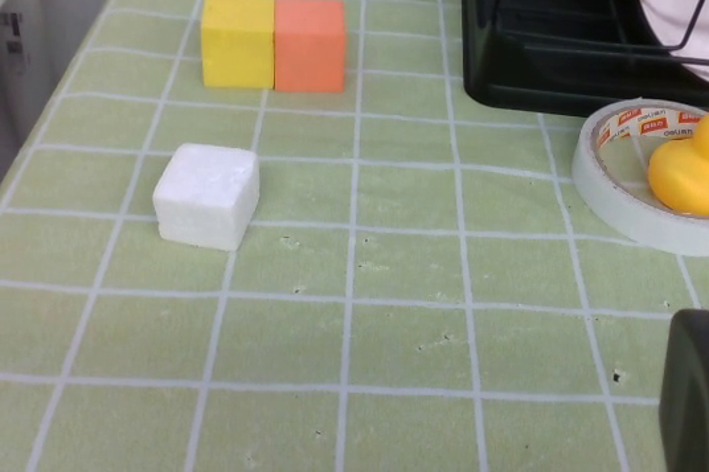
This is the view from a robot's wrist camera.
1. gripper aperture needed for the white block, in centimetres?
About 3.9 centimeters across.
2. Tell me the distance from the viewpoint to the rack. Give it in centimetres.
Roughly 37.9 centimeters.
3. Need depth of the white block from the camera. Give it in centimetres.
It's about 29.1 centimeters away.
